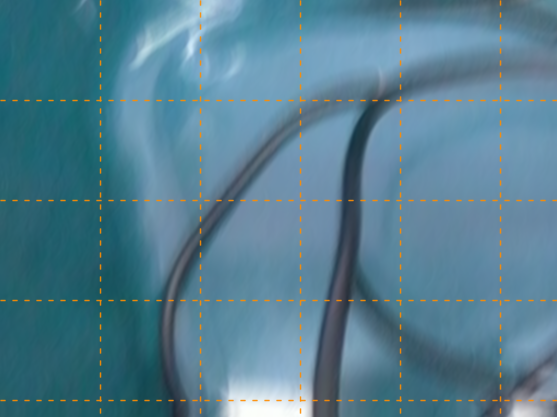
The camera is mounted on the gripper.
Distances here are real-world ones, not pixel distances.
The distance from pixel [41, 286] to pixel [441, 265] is 8.4 centimeters.
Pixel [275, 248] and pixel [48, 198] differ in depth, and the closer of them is pixel [48, 198].
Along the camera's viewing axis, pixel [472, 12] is 17.7 centimeters out.
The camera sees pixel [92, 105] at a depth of 17.7 centimeters.
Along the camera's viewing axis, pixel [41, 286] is 14.1 centimeters out.
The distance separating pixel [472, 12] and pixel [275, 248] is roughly 7.4 centimeters.
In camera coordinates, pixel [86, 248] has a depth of 16.0 centimeters.
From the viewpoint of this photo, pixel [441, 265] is 17.0 centimeters away.
